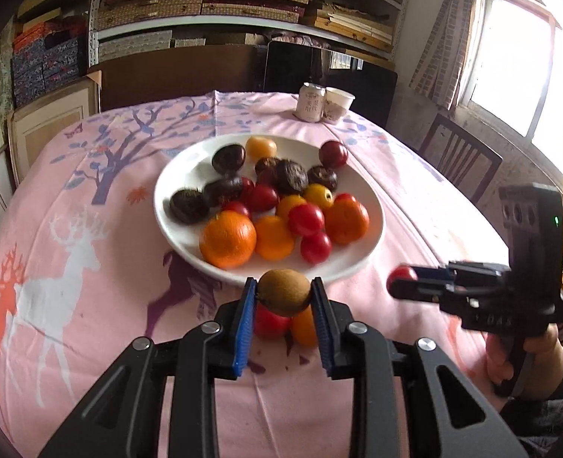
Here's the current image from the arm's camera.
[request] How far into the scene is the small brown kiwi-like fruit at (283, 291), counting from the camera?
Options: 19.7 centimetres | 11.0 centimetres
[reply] 11.0 centimetres
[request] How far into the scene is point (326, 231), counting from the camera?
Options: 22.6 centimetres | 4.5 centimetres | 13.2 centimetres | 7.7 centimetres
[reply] 22.6 centimetres
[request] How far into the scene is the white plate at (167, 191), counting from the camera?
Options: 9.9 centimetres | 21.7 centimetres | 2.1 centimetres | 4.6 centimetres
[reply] 21.7 centimetres
